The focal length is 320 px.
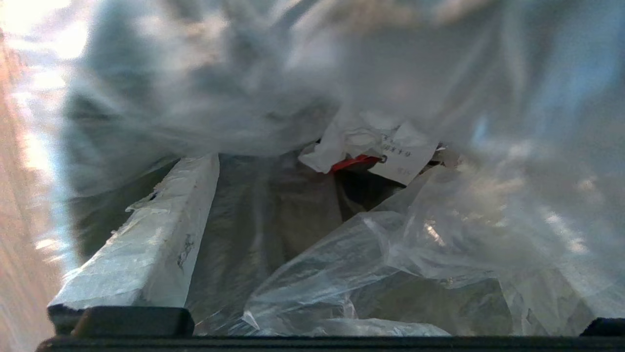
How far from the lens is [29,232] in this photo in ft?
1.929

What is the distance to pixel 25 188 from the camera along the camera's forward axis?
1.777 feet

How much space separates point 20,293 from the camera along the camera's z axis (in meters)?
0.679

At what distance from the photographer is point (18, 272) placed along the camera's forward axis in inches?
25.61

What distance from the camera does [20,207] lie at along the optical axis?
0.565 m

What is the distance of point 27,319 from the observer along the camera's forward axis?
0.718 meters

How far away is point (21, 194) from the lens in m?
0.551
